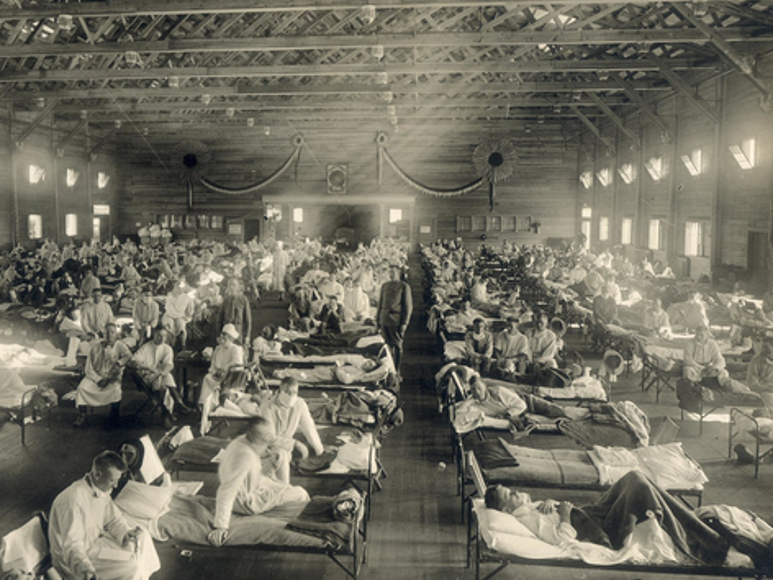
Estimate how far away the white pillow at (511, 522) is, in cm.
488.7
